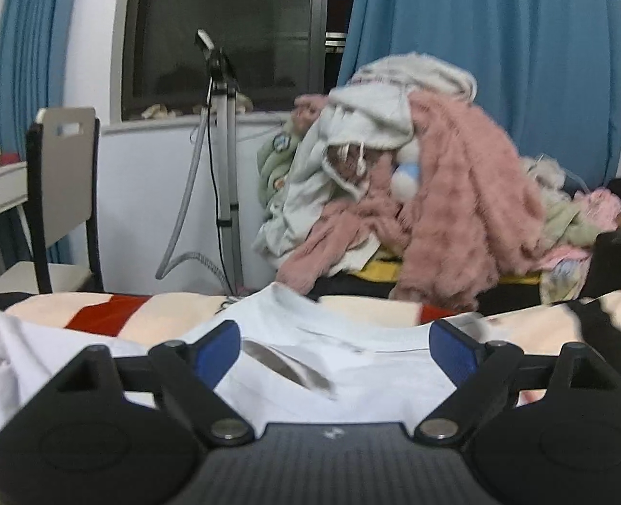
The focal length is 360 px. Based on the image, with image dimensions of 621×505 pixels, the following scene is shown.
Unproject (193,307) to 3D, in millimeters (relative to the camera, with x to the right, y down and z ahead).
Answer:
(-118, 55, 346)

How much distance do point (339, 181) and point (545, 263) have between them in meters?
0.626

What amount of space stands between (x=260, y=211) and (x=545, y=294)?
1047mm

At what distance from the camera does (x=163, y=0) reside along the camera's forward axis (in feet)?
4.117

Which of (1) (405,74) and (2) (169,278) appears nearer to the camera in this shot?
(1) (405,74)

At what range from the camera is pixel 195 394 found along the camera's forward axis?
0.070m

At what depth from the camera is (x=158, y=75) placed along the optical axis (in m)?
1.399

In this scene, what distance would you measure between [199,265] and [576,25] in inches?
82.06

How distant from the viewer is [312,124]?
1.005 meters

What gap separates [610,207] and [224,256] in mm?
1476

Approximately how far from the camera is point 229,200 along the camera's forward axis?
47.85 inches

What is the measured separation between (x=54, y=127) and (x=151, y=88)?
0.856m

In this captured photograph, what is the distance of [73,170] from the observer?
33.20 inches

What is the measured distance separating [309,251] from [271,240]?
0.152 meters

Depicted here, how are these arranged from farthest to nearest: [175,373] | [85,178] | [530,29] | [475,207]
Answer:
[530,29] > [85,178] > [475,207] > [175,373]

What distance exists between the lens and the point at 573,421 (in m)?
0.048

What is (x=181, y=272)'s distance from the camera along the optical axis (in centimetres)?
154.7

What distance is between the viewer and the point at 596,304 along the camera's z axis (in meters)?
0.369

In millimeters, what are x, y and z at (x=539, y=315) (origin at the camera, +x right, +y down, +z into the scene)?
(266, 77, 354)

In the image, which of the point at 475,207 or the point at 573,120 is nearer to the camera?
the point at 475,207

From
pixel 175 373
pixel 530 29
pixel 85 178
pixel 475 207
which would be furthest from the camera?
pixel 530 29

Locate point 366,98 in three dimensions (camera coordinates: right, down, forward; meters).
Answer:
(0.147, -0.413, 0.894)

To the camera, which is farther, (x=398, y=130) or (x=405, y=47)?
(x=405, y=47)
